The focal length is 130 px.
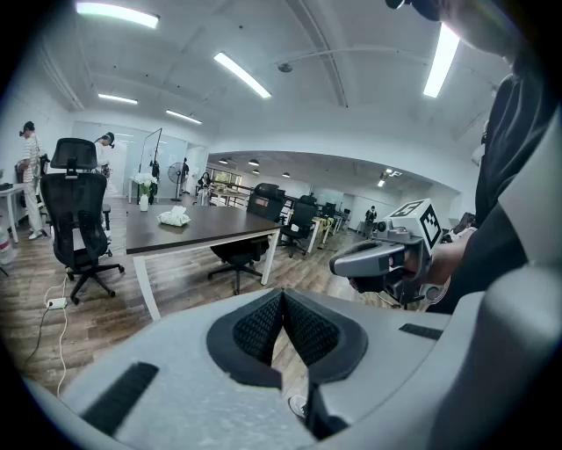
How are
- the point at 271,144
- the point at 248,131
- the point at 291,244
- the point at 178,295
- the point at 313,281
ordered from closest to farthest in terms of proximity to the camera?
the point at 178,295, the point at 313,281, the point at 291,244, the point at 271,144, the point at 248,131

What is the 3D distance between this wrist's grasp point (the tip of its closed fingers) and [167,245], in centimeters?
65.7

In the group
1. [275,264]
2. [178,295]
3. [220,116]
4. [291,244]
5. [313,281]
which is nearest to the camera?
[178,295]

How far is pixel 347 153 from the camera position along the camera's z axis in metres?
2.46

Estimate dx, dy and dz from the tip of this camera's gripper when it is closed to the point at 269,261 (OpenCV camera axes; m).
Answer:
(-0.135, 0.381, 1.326)

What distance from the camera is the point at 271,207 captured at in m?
1.47

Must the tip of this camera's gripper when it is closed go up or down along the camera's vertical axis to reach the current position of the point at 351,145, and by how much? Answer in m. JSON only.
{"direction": "up", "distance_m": 1.690}

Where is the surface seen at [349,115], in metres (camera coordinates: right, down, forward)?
(1.517, -2.371, 2.274)

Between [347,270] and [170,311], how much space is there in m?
1.37

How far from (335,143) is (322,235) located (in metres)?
2.40

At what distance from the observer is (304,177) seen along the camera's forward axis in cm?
454.7

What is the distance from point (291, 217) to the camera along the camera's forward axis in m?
2.67

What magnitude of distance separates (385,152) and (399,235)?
120.98 inches

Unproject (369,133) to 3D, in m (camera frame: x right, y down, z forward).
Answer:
(1.856, -1.871, 2.160)

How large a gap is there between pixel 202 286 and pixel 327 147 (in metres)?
3.34

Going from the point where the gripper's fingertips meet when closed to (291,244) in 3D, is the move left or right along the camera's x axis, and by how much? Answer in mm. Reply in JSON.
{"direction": "right", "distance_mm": 211}

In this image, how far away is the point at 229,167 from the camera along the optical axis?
514.1 centimetres

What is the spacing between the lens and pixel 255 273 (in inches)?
60.68

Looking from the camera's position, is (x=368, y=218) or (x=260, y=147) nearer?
(x=260, y=147)

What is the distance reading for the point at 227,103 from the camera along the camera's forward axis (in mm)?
3314

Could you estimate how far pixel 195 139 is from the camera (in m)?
4.29

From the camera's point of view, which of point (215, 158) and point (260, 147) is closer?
point (260, 147)

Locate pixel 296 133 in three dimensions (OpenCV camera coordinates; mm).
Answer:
(396, -2240, 2949)

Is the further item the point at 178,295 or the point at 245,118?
the point at 245,118

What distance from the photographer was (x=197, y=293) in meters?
1.08

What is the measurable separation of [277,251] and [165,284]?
183.3 cm

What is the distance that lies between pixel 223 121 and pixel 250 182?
2.71 meters
